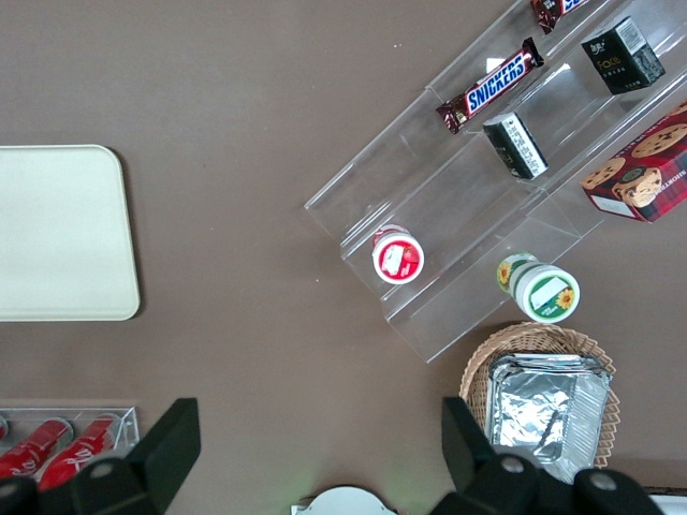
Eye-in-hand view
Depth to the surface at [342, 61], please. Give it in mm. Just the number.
544
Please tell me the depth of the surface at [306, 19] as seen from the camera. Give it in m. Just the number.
0.533
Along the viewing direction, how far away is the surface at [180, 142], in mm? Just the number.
574
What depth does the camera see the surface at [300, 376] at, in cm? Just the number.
66.0
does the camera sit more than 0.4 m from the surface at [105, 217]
Yes
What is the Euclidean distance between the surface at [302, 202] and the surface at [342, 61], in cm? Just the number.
18.9
